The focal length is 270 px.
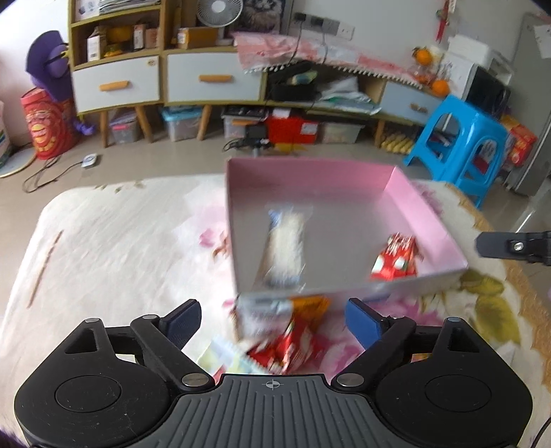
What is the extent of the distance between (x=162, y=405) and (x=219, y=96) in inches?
41.43

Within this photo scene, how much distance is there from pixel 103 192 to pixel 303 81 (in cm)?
86.9

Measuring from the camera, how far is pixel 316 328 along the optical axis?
211mm

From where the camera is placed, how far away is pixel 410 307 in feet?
0.80

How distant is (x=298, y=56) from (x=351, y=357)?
3.329 ft

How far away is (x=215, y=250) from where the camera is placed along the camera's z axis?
0.27 metres

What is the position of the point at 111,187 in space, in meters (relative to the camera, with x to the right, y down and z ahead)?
(-0.229, -0.054, 0.317)

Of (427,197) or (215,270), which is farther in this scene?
(427,197)

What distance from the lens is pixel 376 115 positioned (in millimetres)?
1097

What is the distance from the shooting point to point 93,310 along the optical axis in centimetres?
19.6

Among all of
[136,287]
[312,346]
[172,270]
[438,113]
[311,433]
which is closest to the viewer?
[311,433]

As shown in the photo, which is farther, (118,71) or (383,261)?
(118,71)

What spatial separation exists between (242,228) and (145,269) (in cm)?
11.3

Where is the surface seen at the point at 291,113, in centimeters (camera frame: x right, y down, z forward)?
(6.9, -47.9, 107.3)

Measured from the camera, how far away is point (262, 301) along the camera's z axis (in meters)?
0.18

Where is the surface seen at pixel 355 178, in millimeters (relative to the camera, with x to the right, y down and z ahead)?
(116, -67, 368)

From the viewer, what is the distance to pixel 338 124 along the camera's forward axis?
3.771 feet

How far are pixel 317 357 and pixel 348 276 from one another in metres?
0.09

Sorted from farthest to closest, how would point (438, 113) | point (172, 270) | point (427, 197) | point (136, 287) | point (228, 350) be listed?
point (438, 113) > point (427, 197) > point (172, 270) > point (136, 287) > point (228, 350)

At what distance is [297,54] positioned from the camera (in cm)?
86.6

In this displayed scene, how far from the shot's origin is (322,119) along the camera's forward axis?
1.10 m

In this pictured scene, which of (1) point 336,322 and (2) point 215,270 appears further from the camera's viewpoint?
(2) point 215,270

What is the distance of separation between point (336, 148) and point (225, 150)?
51.6 centimetres
